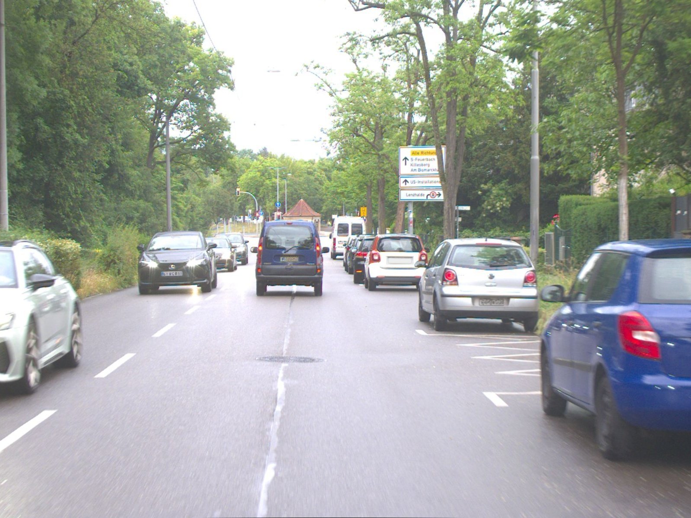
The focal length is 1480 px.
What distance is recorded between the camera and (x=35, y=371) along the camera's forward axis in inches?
553

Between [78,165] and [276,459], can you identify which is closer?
[276,459]

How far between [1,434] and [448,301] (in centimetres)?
1286

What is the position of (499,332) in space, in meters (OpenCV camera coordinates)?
(2.36, 1.12, 22.83)

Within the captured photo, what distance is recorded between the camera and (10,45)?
201 feet

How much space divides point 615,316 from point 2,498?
14.0ft

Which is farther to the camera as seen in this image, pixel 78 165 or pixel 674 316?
pixel 78 165

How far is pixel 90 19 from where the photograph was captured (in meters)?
57.4

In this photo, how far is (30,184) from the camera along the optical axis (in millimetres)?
60924

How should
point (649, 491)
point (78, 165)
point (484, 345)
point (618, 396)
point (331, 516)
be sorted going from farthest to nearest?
1. point (78, 165)
2. point (484, 345)
3. point (618, 396)
4. point (649, 491)
5. point (331, 516)

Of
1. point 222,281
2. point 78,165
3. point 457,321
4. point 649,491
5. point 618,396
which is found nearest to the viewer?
point 649,491

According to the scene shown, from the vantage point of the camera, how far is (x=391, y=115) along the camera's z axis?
253ft

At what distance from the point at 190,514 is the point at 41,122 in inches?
2165

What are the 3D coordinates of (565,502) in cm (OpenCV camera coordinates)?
(126, 139, 853)

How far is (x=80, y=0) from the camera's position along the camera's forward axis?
56.5m

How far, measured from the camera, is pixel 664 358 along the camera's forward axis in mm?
9513

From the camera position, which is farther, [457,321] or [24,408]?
[457,321]

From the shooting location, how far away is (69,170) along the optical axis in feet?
209

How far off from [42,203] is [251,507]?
59.1m

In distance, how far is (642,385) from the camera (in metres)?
9.57

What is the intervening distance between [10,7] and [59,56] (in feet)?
14.0

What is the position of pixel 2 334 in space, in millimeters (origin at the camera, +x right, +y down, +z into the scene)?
(-3210, 701, 13809)

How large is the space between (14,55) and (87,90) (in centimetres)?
468
